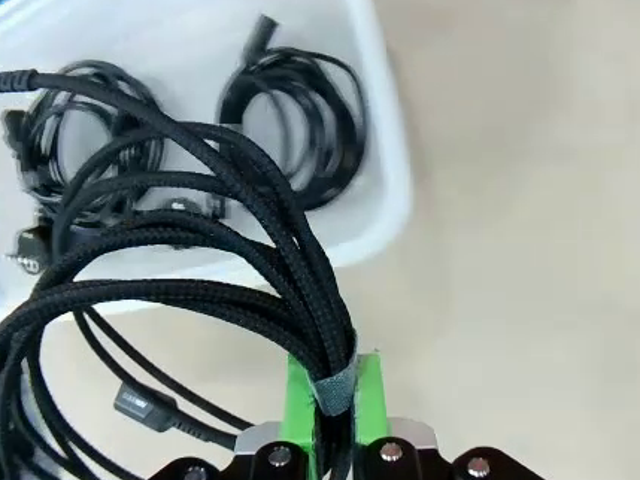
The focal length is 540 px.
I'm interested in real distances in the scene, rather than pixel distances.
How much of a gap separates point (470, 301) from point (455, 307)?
0.01 meters

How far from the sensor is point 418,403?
0.38 meters

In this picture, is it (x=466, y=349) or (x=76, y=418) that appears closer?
(x=466, y=349)

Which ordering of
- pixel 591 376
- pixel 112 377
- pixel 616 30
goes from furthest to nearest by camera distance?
1. pixel 112 377
2. pixel 591 376
3. pixel 616 30

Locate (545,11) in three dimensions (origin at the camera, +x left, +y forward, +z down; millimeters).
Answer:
(-152, 325, -158)

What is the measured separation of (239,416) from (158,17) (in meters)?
0.32

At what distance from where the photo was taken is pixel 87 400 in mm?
463

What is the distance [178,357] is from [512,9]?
1.206ft

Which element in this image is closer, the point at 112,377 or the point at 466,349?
the point at 466,349

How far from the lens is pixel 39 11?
0.31 meters

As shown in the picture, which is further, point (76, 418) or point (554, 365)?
point (76, 418)

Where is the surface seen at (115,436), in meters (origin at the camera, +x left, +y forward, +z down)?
(0.193, 0.460, 0.182)

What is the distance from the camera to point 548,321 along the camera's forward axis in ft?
1.16

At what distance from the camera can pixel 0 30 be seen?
31.3cm

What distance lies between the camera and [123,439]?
45.8 centimetres

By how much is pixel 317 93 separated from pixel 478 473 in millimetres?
279

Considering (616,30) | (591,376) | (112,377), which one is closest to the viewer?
(616,30)

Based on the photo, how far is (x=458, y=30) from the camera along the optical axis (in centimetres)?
34.2

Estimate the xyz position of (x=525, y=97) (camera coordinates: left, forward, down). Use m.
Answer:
(-0.138, 0.338, -0.097)

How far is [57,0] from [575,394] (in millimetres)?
452

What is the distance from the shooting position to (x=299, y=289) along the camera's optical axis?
0.14 m

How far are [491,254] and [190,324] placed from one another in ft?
0.78

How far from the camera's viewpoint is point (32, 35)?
33.6 centimetres
